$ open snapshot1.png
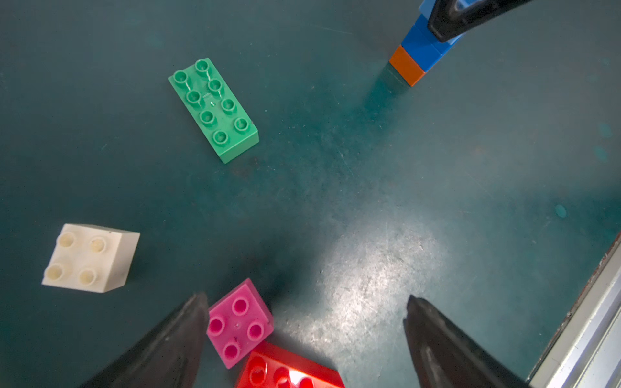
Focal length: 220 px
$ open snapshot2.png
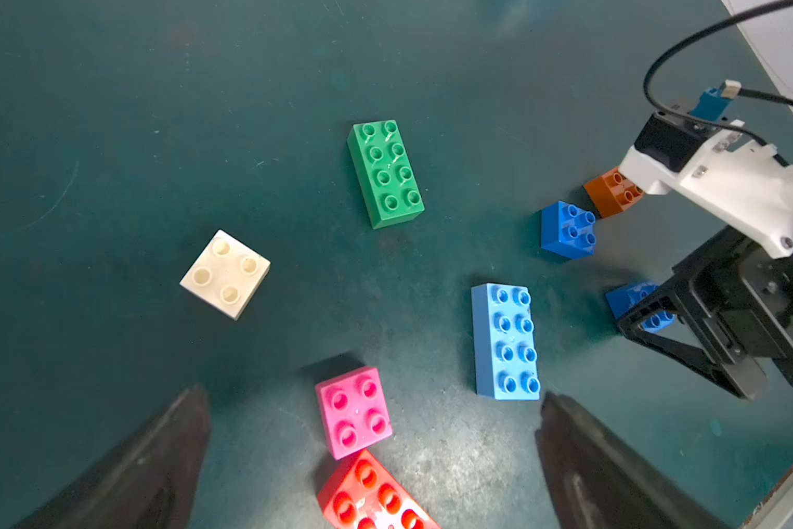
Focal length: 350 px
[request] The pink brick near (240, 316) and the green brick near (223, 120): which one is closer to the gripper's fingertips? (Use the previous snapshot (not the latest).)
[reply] pink brick
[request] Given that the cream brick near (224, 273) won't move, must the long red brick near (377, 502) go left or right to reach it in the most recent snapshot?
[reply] left
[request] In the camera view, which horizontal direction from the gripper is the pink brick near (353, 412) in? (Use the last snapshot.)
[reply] left
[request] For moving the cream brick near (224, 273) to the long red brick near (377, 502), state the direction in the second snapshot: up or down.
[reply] down
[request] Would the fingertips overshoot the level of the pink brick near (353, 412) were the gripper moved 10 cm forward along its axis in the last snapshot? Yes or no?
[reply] Yes
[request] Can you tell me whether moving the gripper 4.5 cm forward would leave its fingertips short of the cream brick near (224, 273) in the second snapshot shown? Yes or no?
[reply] Yes
